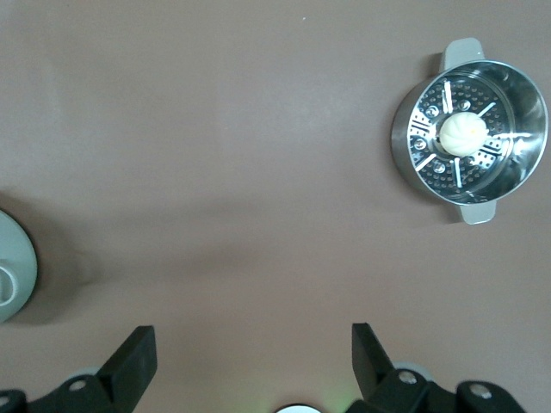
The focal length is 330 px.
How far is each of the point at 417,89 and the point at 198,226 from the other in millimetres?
464

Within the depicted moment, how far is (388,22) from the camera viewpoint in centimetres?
58.5

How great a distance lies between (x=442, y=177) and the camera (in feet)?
2.06

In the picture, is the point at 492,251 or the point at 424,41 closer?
the point at 424,41

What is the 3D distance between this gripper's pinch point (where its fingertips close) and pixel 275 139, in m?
0.49

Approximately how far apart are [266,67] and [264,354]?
1.838 feet

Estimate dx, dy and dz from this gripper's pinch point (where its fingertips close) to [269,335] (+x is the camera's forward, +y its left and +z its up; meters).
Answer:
(0.514, 0.007, -0.200)

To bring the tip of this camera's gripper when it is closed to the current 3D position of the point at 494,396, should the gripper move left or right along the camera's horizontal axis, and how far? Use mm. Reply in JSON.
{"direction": "right", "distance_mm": 71}

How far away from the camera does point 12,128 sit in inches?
23.62

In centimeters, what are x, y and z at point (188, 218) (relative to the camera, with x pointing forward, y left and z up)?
(63.5, 17.1, -2.0)

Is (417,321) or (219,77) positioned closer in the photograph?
(219,77)

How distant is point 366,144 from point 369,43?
0.18 m

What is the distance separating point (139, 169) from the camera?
24.33 inches

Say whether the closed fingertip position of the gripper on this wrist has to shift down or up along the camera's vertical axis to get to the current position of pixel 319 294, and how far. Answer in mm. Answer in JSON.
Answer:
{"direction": "down", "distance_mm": 114}

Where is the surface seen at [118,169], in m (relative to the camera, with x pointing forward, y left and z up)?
(0.617, 0.296, 0.071)

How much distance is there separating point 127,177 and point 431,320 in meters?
0.67

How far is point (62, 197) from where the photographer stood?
62.3 cm

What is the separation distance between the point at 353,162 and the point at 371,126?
7.2cm

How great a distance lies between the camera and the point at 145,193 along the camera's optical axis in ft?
2.05

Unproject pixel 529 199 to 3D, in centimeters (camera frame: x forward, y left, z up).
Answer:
(64.5, -49.3, 1.7)

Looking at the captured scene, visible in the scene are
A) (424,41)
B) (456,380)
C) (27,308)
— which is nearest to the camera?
(424,41)

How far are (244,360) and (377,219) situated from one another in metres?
0.39

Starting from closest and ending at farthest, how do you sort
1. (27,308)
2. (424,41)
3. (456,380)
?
1. (424,41)
2. (27,308)
3. (456,380)

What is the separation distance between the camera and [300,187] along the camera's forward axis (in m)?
0.63

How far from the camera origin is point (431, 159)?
24.52 inches

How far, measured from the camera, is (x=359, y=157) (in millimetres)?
624

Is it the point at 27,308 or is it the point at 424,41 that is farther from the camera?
the point at 27,308
